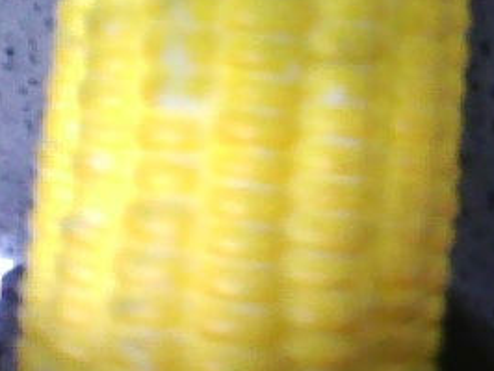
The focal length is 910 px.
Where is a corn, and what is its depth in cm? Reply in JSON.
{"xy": [246, 210], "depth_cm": 8.2}
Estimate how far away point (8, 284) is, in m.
0.14
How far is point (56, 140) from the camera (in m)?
0.10
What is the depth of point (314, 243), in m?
0.08
